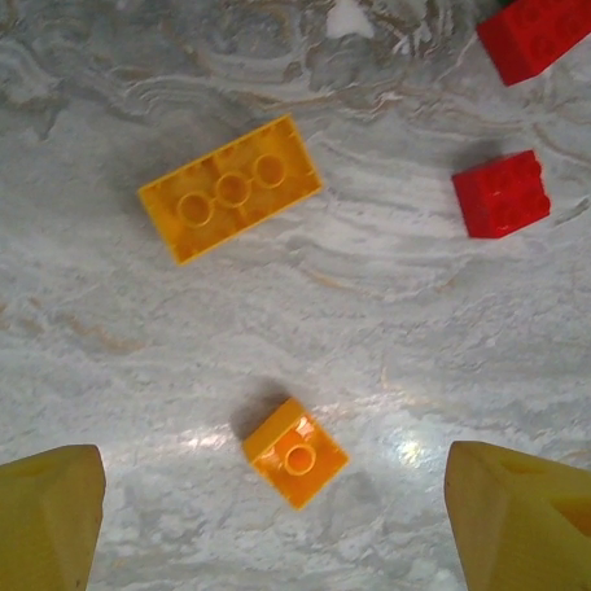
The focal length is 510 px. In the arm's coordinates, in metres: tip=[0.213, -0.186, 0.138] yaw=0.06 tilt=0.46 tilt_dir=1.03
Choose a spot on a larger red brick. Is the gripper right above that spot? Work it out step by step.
Larger red brick: pixel (555, 18)
Spot straight below the gripper: (192, 345)
Gap right in the image ≈ 0.156 m
Gap up in the image ≈ 0.139 m
Image right, in the arm's axes = (cos(yaw), sin(yaw)) = (cos(0.06), sin(0.06)) = (0.998, 0.060)
Image up, in the arm's axes = (-sin(yaw), cos(yaw)) = (-0.060, 0.998)
Move = gap right * image right + gap up * image up = 0.156 * (0.998, 0.060) + 0.139 * (-0.060, 0.998) = (0.147, 0.148) m
Goal = tip + move = (0.213, -0.186) + (0.147, 0.148) = (0.360, -0.038) m
Length of the move = sqrt(0.147^2 + 0.148^2) = 0.209 m
Lined up (within 0.02 m)? 0.209 >= 0.02, so no
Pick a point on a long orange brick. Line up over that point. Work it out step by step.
Long orange brick: pixel (230, 187)
Spot straight below the gripper: (192, 345)
Gap right in the image ≈ 0.013 m
Gap up in the image ≈ 0.063 m
Image right, in the arm's axes = (cos(yaw), sin(yaw)) = (cos(0.06), sin(0.06)) = (0.998, 0.060)
Image up, in the arm's axes = (-sin(yaw), cos(yaw)) = (-0.060, 0.998)
Move = gap right * image right + gap up * image up = 0.013 * (0.998, 0.060) + 0.063 * (-0.060, 0.998) = (0.009, 0.064) m
Goal = tip + move = (0.213, -0.186) + (0.009, 0.064) = (0.222, -0.122) m
Length of the move = sqrt(0.009^2 + 0.064^2) = 0.065 m
Lined up already (within 0.02 m)? 0.065 >= 0.02, so no
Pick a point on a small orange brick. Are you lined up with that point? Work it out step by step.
Small orange brick: pixel (296, 452)
Spot straight below the gripper: (192, 345)
Gap right in the image ≈ 0.040 m
Gap up in the image ≈ -0.045 m
Image right, in the arm's axes = (cos(yaw), sin(yaw)) = (cos(0.06), sin(0.06)) = (0.998, 0.060)
Image up, in the arm's axes = (-sin(yaw), cos(yaw)) = (-0.060, 0.998)
Move = gap right * image right + gap up * image up = 0.040 * (0.998, 0.060) + (-0.045) * (-0.060, 0.998) = (0.043, -0.043) m
Goal = tip + move = (0.213, -0.186) + (0.043, -0.043) = (0.256, -0.229) m
Length of the move = sqrt(0.043^2 + (-0.043)^2) = 0.061 m
Lined up (within 0.02 m)? 0.061 >= 0.02, so no
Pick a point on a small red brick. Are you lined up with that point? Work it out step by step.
Small red brick: pixel (502, 193)
Spot straight below the gripper: (192, 345)
Gap right in the image ≈ 0.133 m
Gap up in the image ≈ 0.063 m
Image right, in the arm's axes = (cos(yaw), sin(yaw)) = (cos(0.06), sin(0.06)) = (0.998, 0.060)
Image up, in the arm's axes = (-sin(yaw), cos(yaw)) = (-0.060, 0.998)
Move = gap right * image right + gap up * image up = 0.133 * (0.998, 0.060) + 0.063 * (-0.060, 0.998) = (0.129, 0.071) m
Goal = tip + move = (0.213, -0.186) + (0.129, 0.071) = (0.342, -0.115) m
Length of the move = sqrt(0.129^2 + 0.071^2) = 0.147 m
Lined up (within 0.02 m)? 0.147 >= 0.02, so no
